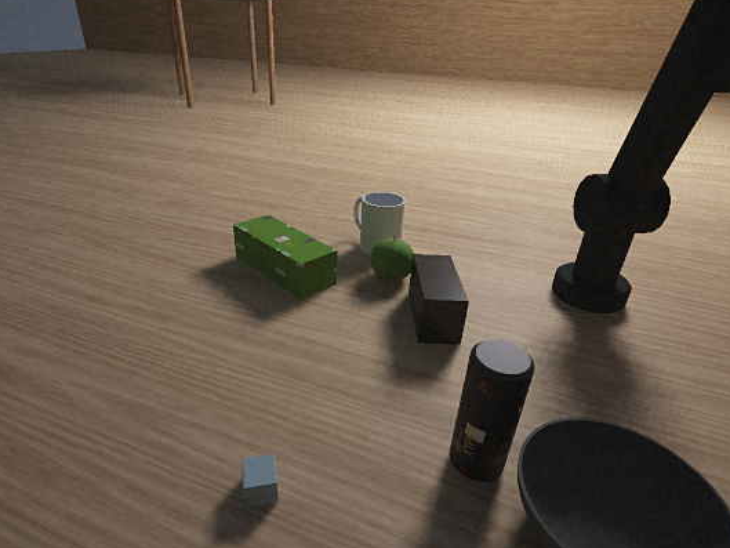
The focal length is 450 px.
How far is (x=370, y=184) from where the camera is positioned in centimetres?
119.4

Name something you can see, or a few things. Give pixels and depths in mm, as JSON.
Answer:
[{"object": "can", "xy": [490, 409], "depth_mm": 384}, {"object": "mug", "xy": [378, 218], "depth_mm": 795}, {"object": "block", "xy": [436, 300], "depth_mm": 581}, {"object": "bowl", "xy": [629, 516], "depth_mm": 407}]

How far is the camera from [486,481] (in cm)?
42.8

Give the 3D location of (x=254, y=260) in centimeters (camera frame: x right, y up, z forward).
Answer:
(-18.7, 2.3, 75.7)

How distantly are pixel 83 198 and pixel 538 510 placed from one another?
107.6 cm

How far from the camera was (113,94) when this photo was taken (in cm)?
225.4

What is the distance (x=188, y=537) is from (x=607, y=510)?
14.43 inches

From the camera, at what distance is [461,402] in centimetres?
41.4

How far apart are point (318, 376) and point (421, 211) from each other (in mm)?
588

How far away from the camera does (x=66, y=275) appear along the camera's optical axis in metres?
0.719

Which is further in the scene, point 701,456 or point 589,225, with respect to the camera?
point 589,225

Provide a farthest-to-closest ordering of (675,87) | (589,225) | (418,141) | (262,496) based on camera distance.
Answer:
(418,141), (589,225), (675,87), (262,496)

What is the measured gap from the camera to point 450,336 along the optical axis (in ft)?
1.995

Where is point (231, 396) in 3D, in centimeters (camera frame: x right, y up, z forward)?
(-15.3, -14.0, 50.9)

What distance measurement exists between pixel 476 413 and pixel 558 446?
0.354 ft

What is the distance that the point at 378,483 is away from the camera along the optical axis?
42.4cm

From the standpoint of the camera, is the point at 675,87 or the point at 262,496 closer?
the point at 262,496

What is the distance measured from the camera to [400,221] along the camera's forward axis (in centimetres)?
81.6
